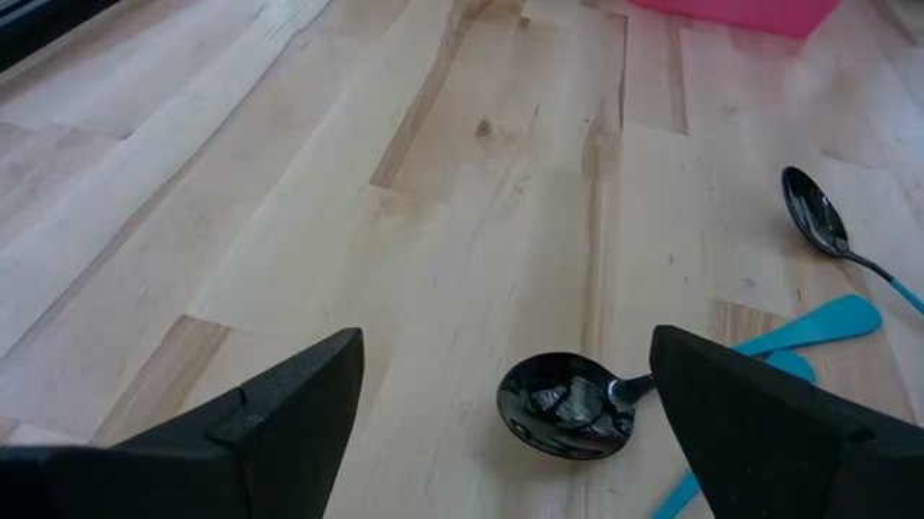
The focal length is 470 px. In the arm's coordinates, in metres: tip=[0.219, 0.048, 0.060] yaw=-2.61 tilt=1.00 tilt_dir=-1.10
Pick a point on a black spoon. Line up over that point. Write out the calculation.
Black spoon: pixel (568, 408)
Going straight down, the gripper lands at: (475, 442)
Gap right in the picture ≈ 0.028 m
Gap up in the picture ≈ 0.004 m
Picture right, in the arm's axes = (cos(yaw), sin(yaw)) = (cos(-2.61), sin(-2.61)) = (-0.862, -0.507)
Picture up, in the arm's axes = (-sin(yaw), cos(yaw)) = (0.507, -0.862)
Move = gap right × picture right + gap up × picture up = 0.028 × (-0.862, -0.507) + 0.004 × (0.507, -0.862) = (-0.022, -0.018) m
Goal = tip + move = (0.219, 0.048) + (-0.022, -0.018) = (0.197, 0.030) m
Length of the move = √((-0.022)² + (-0.018)²) = 0.028 m
Already lined up (within 0.02 m)? 0.028 ≥ 0.02, so no
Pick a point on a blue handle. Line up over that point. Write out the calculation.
Blue handle: pixel (794, 335)
Going straight down, the gripper lands at: (475, 442)
Gap right in the picture ≈ 0.146 m
Gap up in the picture ≈ 0.050 m
Picture right, in the arm's axes = (cos(yaw), sin(yaw)) = (cos(-2.61), sin(-2.61)) = (-0.862, -0.507)
Picture up, in the arm's axes = (-sin(yaw), cos(yaw)) = (0.507, -0.862)
Move = gap right × picture right + gap up × picture up = 0.146 × (-0.862, -0.507) + 0.050 × (0.507, -0.862) = (-0.101, -0.117) m
Goal = tip + move = (0.219, 0.048) + (-0.101, -0.117) = (0.118, -0.069) m
Length of the move = √((-0.101)² + (-0.117)²) = 0.155 m
Already lined up (within 0.02 m)? 0.155 ≥ 0.02, so no
